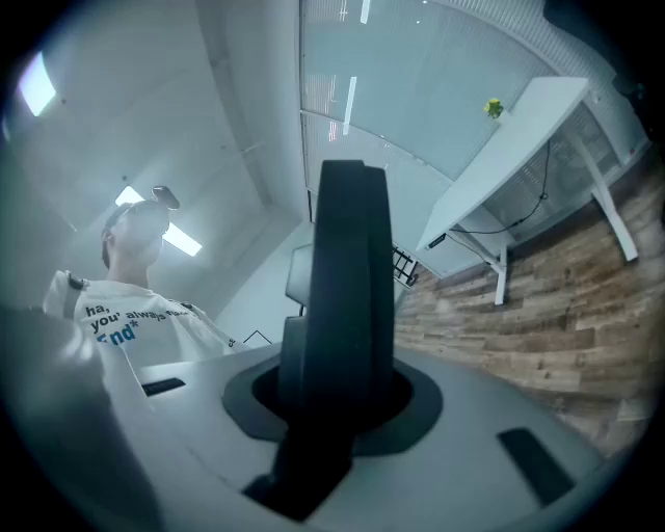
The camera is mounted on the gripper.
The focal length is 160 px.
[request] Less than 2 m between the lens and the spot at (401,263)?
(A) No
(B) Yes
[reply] A
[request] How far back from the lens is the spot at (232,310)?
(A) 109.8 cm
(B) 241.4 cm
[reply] B
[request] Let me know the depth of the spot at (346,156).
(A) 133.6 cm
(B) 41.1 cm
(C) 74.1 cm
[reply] A
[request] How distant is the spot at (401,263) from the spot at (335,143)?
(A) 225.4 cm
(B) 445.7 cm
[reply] A
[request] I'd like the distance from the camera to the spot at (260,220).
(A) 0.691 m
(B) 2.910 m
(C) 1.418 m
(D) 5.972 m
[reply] B
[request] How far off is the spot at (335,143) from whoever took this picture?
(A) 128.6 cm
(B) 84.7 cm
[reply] A
